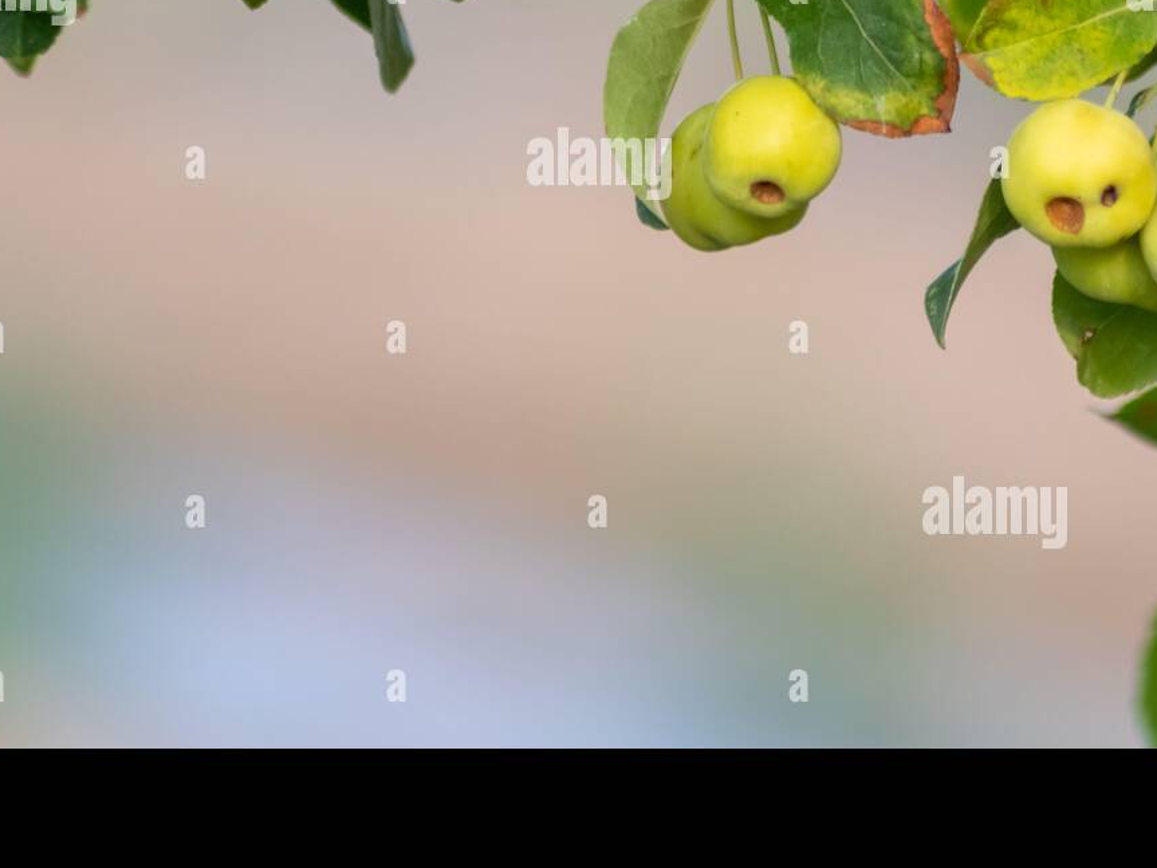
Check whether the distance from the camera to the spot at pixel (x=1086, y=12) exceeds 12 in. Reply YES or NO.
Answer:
YES.
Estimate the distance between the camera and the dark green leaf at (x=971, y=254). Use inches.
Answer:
Around 18.9 in.
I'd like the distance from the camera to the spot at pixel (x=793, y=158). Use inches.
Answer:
Around 18.5 in.
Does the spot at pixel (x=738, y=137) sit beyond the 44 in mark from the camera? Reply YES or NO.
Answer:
NO.
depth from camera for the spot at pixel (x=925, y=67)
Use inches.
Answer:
Around 18.3 in.
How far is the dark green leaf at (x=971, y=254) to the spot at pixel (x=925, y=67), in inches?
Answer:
Around 1.4 in.
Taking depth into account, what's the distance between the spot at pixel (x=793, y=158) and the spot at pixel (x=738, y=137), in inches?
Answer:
Around 0.4 in.
